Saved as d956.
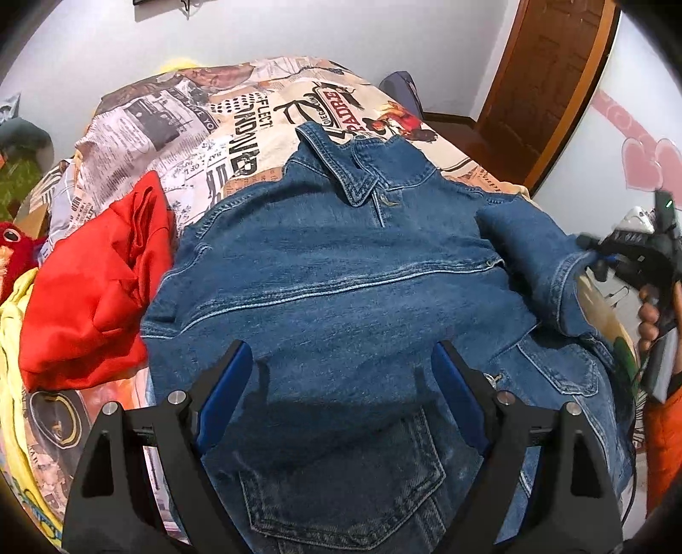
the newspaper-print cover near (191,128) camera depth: 373 millimetres
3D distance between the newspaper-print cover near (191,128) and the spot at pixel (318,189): 348 millimetres
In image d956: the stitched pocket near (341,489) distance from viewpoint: 104 millimetres
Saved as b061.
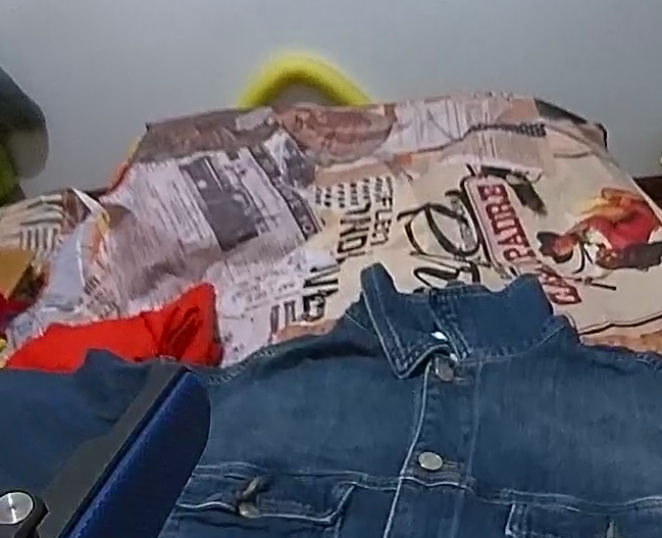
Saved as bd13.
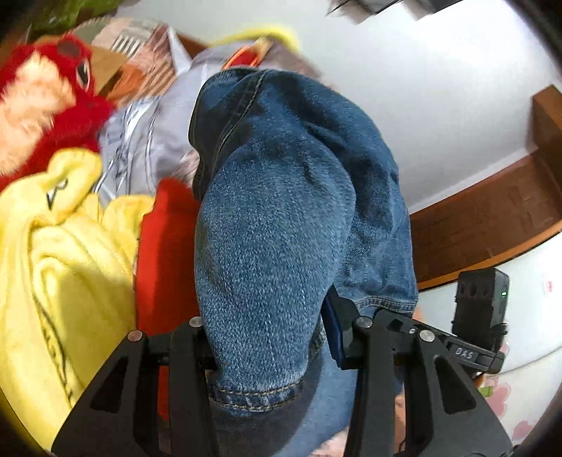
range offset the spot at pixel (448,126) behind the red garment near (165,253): 936 millimetres
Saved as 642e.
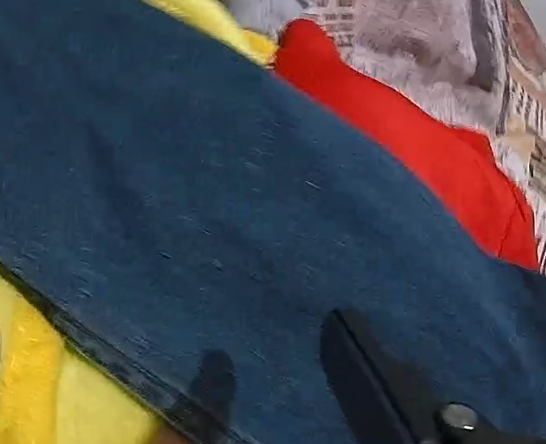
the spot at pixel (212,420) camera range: 138 millimetres
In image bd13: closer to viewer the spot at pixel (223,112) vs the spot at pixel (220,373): the spot at pixel (220,373)
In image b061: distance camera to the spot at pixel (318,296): 639 millimetres
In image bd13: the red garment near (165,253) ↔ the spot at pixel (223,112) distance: 144 millimetres
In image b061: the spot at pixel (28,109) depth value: 1713 millimetres
